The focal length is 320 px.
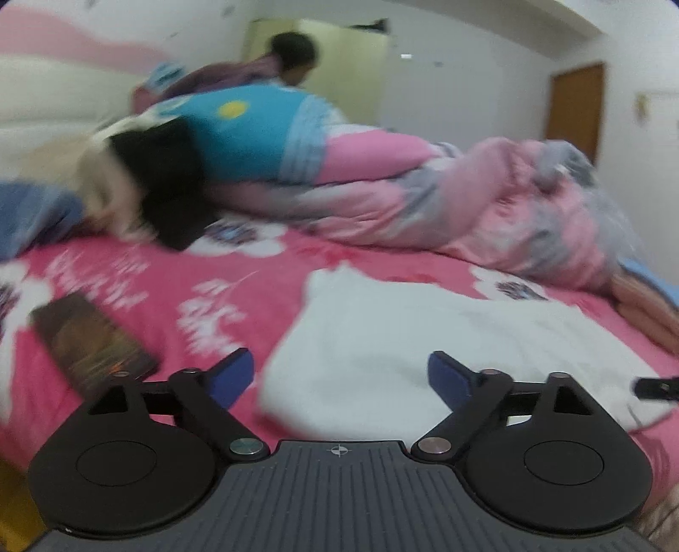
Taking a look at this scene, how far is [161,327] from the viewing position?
9.79 inches

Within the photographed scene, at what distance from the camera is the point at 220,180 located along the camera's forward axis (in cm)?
61.6

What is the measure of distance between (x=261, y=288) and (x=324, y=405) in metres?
0.204

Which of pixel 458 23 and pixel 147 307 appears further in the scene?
pixel 458 23

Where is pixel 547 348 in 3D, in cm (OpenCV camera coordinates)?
(27.5, 9.2, 35.0)

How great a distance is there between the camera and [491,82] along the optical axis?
7.136 ft

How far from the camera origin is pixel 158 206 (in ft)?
1.487

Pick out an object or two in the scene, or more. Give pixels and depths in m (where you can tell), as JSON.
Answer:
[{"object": "teal shirt", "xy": [238, 132], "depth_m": 0.569}, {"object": "pink flowered bedsheet", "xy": [170, 297], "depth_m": 0.304}, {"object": "person", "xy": [293, 55], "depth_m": 0.939}, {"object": "white garment", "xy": [425, 340]}, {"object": "dark flat rectangle", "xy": [89, 344], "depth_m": 0.198}]

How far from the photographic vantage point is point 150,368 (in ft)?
0.657

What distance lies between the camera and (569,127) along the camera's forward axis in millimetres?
1892

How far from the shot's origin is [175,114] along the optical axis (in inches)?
21.06

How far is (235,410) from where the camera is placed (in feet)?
0.643

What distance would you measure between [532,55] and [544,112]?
587 mm

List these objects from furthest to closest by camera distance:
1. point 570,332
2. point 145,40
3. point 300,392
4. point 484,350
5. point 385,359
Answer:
point 145,40
point 570,332
point 484,350
point 385,359
point 300,392

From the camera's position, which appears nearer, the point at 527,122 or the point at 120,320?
the point at 120,320

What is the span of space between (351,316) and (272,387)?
12.8 centimetres

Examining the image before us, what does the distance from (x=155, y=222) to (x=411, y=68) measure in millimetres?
2569

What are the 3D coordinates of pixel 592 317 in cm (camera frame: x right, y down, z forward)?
(55.0, 8.2, 53.1)
